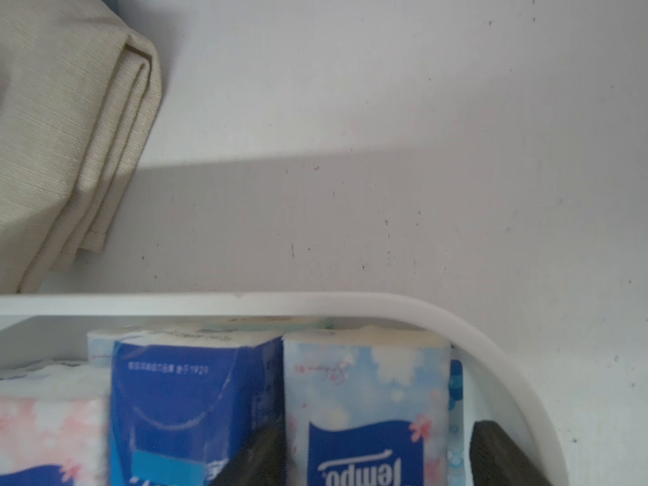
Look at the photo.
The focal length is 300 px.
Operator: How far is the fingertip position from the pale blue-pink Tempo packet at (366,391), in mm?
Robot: 32 mm
